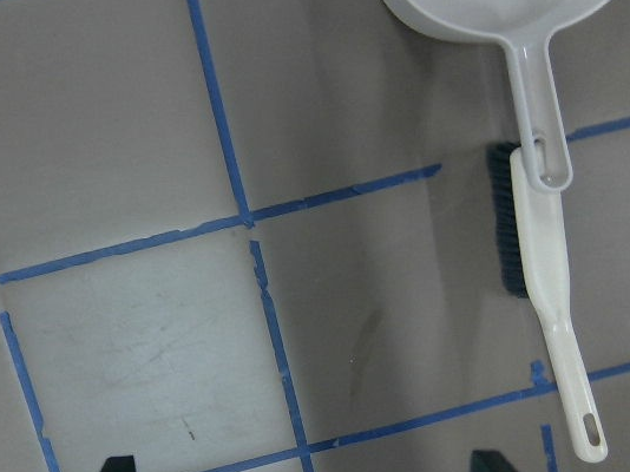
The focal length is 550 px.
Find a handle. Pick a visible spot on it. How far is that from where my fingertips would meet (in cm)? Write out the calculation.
Where the fingertips would meet: pixel (299, 468), depth ≈ 16.0 cm
Handle: pixel (532, 86), depth ≈ 43.6 cm
Ahead = object depth - fingertip depth = 43.6 - 16.0 = 27.6 cm
Right of the fingertips ≈ 20.8 cm
Down from the fingertips ≈ -20.6 cm
Distance = sqrt(ahead^2 + right^2 + down^2) = sqrt(27.6^2 + 20.8^2 + (-20.6)^2) = 40.2 cm
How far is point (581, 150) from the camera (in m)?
0.506
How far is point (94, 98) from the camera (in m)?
0.478
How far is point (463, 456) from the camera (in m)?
0.549
